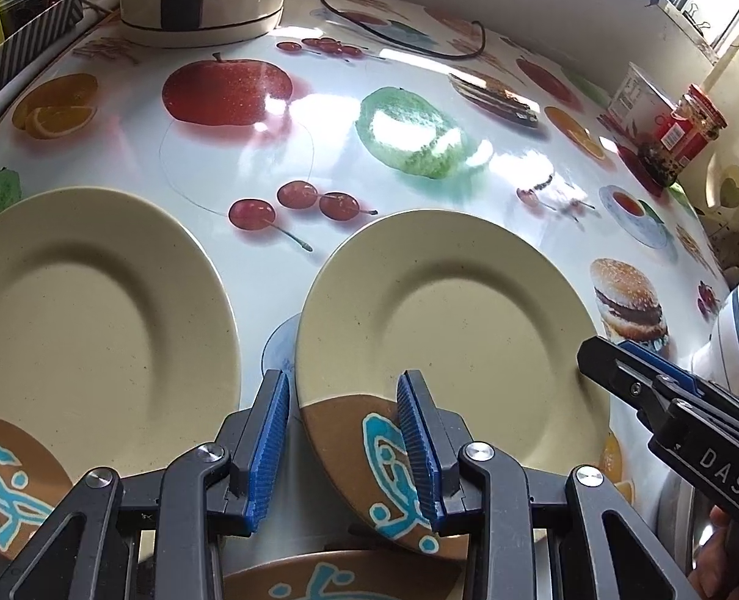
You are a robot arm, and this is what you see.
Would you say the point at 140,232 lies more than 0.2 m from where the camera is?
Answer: nope
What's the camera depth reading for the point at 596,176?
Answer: 0.281 m
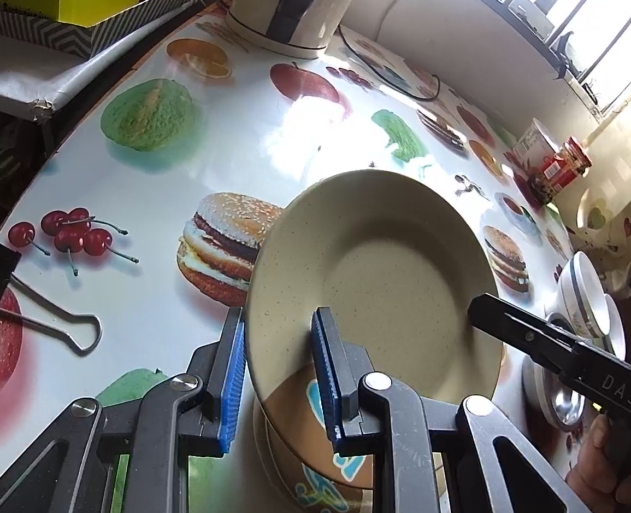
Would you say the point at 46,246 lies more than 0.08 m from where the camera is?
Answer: yep
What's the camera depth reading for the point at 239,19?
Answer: 0.323 m
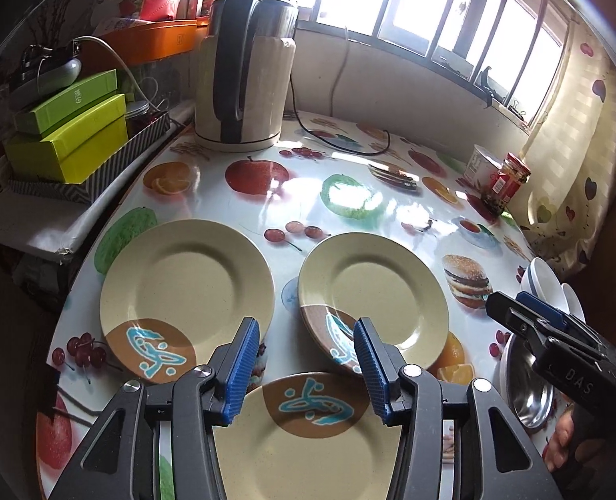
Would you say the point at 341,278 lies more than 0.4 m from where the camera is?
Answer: nope
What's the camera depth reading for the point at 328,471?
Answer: 0.118 m
